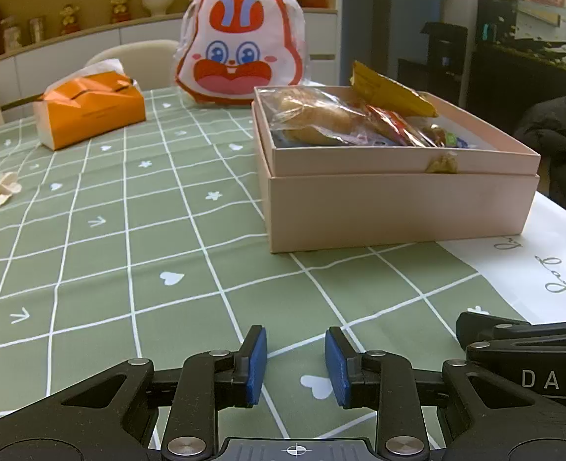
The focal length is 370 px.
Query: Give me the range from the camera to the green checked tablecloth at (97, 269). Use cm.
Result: 21.4
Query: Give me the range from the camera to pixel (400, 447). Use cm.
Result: 5.7
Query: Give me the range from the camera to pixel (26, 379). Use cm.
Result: 13.8
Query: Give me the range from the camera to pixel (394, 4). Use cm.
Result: 252.2
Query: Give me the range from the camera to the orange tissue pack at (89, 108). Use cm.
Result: 43.5
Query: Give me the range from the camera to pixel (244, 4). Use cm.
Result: 47.8
